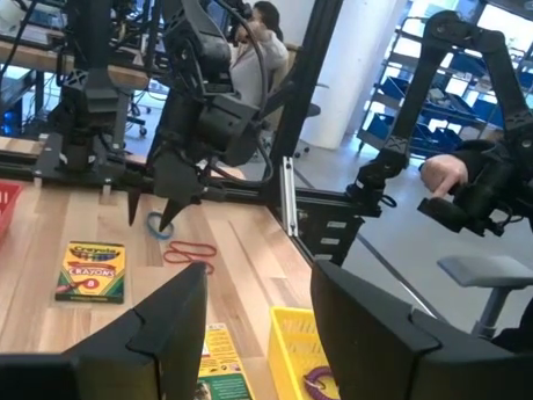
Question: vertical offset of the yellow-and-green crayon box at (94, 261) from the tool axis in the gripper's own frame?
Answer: The TCP, moving up or down in the gripper's frame to center on the yellow-and-green crayon box at (94, 261), needs to go 15.5 cm down.

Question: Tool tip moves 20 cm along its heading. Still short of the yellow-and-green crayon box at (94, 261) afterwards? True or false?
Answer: True.

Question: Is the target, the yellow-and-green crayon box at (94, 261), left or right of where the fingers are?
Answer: The answer is left.

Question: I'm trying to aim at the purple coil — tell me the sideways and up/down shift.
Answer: 7.2 cm to the right and 23.0 cm down, then it's aligned.

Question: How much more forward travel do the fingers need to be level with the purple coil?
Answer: The purple coil: 19.2 cm.

